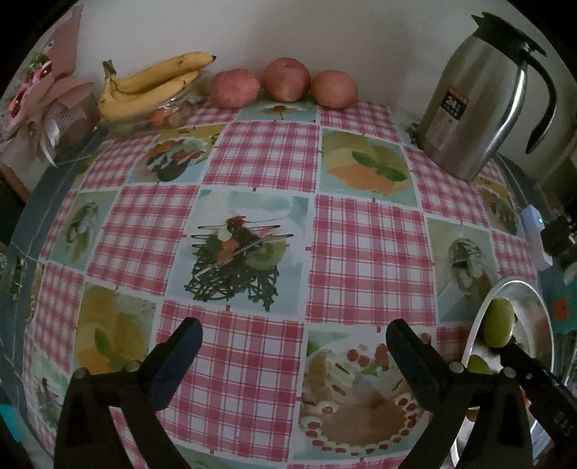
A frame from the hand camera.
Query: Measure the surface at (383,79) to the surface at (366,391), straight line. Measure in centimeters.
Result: 44.4 cm
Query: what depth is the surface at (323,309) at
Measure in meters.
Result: 0.171 m
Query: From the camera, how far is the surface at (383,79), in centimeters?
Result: 27.2 cm
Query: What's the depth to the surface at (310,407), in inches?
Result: 5.5 in
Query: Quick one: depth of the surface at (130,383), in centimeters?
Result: 5.2 cm
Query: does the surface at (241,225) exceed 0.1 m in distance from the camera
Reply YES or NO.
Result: YES
